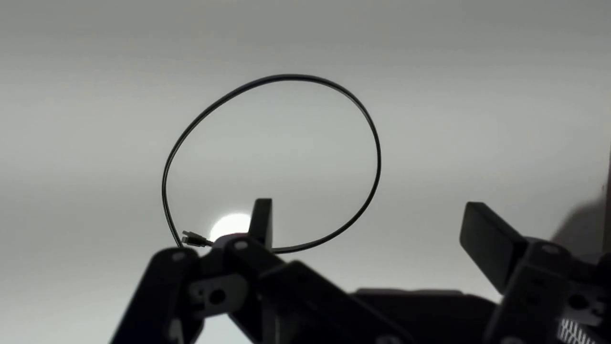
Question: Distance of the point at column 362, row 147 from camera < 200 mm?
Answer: No

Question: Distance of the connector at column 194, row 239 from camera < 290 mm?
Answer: No

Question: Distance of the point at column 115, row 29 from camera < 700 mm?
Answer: Yes

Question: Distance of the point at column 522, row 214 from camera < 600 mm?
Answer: Yes

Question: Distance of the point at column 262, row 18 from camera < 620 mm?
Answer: Yes

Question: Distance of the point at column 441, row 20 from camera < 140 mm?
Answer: No

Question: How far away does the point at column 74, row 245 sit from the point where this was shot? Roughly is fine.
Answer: 370 mm.

